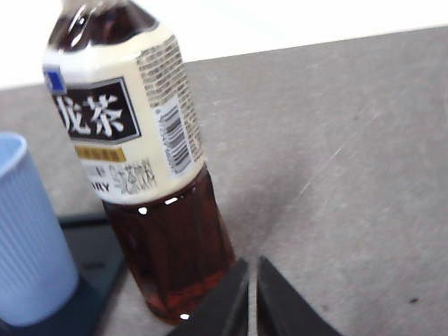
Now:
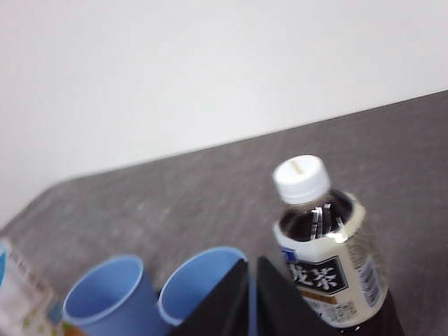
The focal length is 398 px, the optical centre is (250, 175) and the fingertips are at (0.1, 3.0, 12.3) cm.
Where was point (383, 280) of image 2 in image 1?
[197, 146]
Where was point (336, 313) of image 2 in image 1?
[126, 178]
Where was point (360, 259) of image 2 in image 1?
[159, 92]
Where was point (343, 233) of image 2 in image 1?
[135, 46]
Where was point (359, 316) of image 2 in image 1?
[158, 186]
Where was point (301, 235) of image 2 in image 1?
[71, 43]
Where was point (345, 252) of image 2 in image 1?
[135, 74]
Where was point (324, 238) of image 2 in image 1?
[104, 48]
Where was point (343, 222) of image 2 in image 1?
[137, 33]
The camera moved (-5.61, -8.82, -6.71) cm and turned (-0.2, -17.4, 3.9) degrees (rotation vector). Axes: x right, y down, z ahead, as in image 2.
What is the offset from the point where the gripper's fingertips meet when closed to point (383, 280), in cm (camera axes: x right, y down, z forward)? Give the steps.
Match in image 1: (197, 146)
Lens distortion: small
Without the rotation = (197, 146) rotated by (0.2, 17.4, -3.9) degrees = (317, 144)
Disparity in y = 144 - 280 = -136 px
Pixels from centre = 144 - 175 = -31 px
Depth = (focal length · move down - pixels from centre · move ahead) / disparity = (398 · (-8.82) - (-31) · (-6.71)) / (-136) = (-3510.36 - 208.01) / (-136) = -3718.37 / (-136) = 27.3 cm
Right of the camera = (x - centre x) · depth / focal length = (383 - 250) · 27.3 / 398 = 9.1 cm
Down from the camera = (y - centre y) · depth / focal length = (280 - 175) · 27.3 / 398 = 7.2 cm
Offset = (right, down, depth) - fingertips = (9.1, 7.2, 27.3) - (0.1, 3.0, 12.3) = (9.0, 4.2, 15.0) cm
Between the fingers? no
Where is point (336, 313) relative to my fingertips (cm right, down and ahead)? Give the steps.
Match in image 1: (126, 178)
Lens distortion: small
Without the rotation = (126, 178) rotated by (0.2, 17.4, -3.9) degrees = (251, 181)
Disparity in y = 181 - 313 = -132 px
Pixels from centre = 181 - 175 = 6 px
Depth = (focal length · move down - pixels from centre · move ahead) / disparity = (398 · (-8.82) - 6 · (-6.71)) / (-132) = (-3510.36 - (-40.26)) / (-132) = -3470.1 / (-132) = 26.3 cm
Right of the camera = (x - centre x) · depth / focal length = (336 - 250) · 26.3 / 398 = 5.7 cm
Down from the camera = (y - centre y) · depth / focal length = (313 - 175) · 26.3 / 398 = 9.1 cm
Offset = (right, down, depth) - fingertips = (5.7, 9.1, 26.3) - (0.1, 3.0, 12.3) = (5.6, 6.1, 14.0) cm
Between the fingers? no
